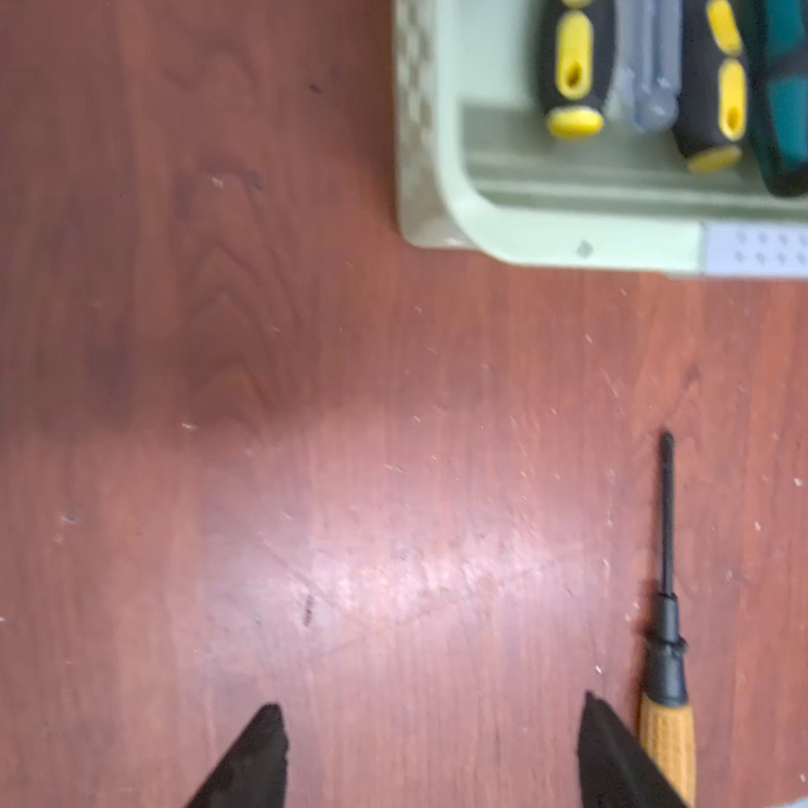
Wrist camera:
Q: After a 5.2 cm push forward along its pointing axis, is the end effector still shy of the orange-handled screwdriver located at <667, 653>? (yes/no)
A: yes
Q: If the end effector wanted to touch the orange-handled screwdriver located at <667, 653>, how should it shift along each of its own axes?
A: 9.4 cm to the right, 10.2 cm down, 9.6 cm forward
